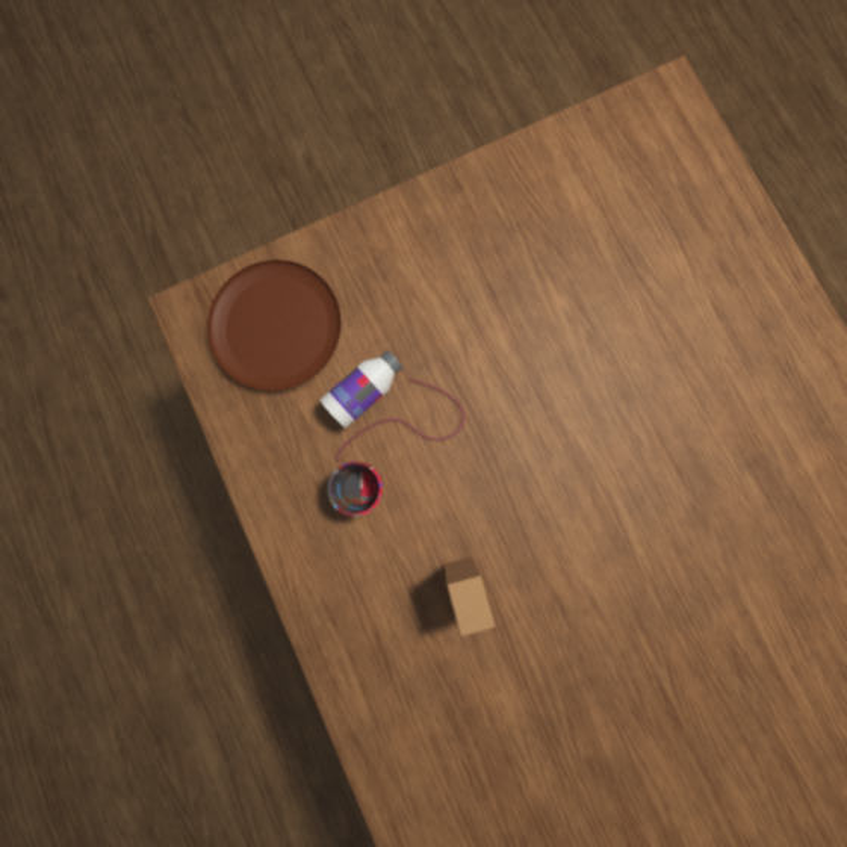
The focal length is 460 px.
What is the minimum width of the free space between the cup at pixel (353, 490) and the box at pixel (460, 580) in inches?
About 4.4 inches

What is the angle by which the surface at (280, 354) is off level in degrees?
About 0 degrees

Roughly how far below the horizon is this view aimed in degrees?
About 84 degrees

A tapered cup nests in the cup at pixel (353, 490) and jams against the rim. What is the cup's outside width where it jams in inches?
About 2.3 inches

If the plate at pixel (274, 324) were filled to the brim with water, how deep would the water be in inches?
About 0.5 inches

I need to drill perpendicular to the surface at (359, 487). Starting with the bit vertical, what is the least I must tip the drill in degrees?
About 0 degrees

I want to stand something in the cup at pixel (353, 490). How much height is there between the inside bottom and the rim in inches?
About 1.7 inches

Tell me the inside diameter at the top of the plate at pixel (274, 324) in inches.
About 6.9 inches

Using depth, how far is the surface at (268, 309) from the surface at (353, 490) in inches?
About 10.6 inches

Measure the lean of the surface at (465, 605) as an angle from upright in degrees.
About 90 degrees

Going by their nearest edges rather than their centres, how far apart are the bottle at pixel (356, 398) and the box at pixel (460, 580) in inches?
About 8.3 inches

